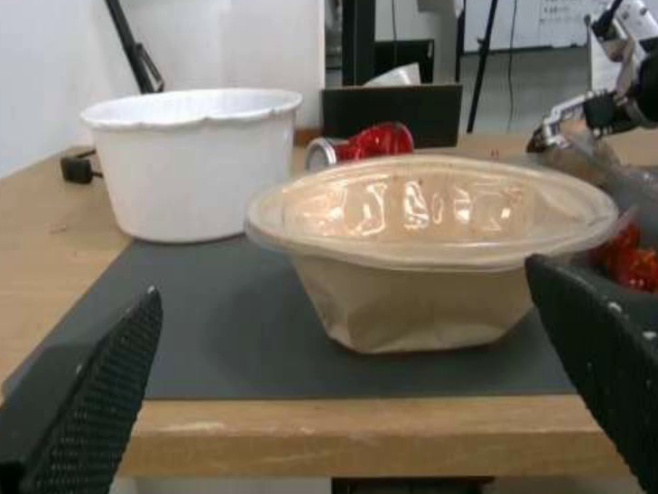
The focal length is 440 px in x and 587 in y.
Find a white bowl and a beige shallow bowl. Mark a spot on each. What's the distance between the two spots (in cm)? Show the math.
White bowl: at (185, 155), depth ≈ 38.3 cm
Beige shallow bowl: at (408, 246), depth ≈ 20.5 cm
Gap in the image plane ≈ 16.3 cm
Depth gap = 38.3 - 20.5 = 17.8 cm
Straight-line distance = √(gap in the image plane² + depth gap²) = √(16.3² + 17.8²) = 24.1 cm
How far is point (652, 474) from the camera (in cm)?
7.7
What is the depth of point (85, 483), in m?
0.083
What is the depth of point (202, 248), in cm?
41.1
